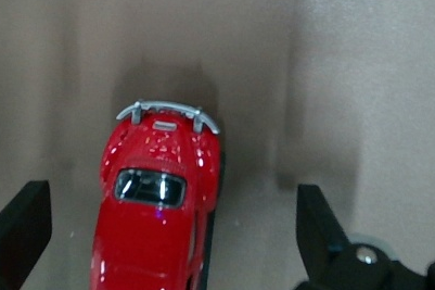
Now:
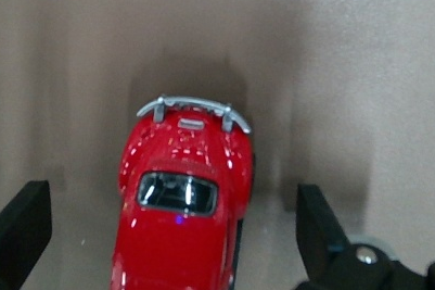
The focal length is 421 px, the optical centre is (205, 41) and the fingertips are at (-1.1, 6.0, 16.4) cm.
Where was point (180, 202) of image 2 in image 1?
[155, 196]
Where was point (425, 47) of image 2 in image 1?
[417, 48]
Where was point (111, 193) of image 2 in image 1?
[95, 189]
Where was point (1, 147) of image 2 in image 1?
[3, 144]
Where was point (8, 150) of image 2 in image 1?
[9, 148]
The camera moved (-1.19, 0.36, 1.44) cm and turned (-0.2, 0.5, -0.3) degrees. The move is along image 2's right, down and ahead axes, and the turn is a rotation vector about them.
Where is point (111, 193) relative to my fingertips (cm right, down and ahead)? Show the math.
Same point in image 1: (95, 189)
Lens distortion: small
With the camera's turn undone = (95, 189) rotated by (0.2, -0.5, 0.3) degrees = (90, 187)
Shift in x = 90 − 111 = -21 px
Pixels from centre = 90 − 205 = -115 px
Depth = (focal length × move right − pixels from centre × move ahead) / shift = (421 × (-1.19) − (-115) × 1.44) / (-21) = (-500.99 − (-165.6)) / (-21) = -335.39 / (-21) = 16.0 cm
Right of the camera = (x − centre x) × depth / focal length = (111 − 205) × 16.0 / 421 = -3.6 cm
Down from the camera = (y − centre y) × depth / focal length = (193 − 41) × 16.0 / 421 = 5.8 cm
From the fingertips = (right, down, depth) − fingertips = (-3.6, 5.8, 16.0) − (-1.1, 6.0, 16.4) = (-2.5, -0.2, -0.4) cm
Would the fingertips close on that exact spot? maybe
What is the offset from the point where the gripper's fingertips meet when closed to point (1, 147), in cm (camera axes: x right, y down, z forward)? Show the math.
Same point in image 1: (3, 144)
Lens distortion: small
With the camera's turn undone = (3, 144) rotated by (0.2, -0.5, 0.3) degrees = (-2, 142)
Shift in y = 142 − 147 = -5 px, too small to triangulate
Estimated depth ≈ 16.5 cm
Right of the camera = (x − centre x) × depth / focal length = (1 − 205) × 16.5 / 421 = -8.0 cm
Down from the camera = (y − centre y) × depth / focal length = (147 − 41) × 16.5 / 421 = 4.2 cm
From the fingertips = (right, down, depth) − fingertips = (-8.0, 4.2, 16.5) − (-1.1, 6.0, 16.4) = (-6.9, -1.8, 0.1) cm
Would the fingertips close on that exact spot? no
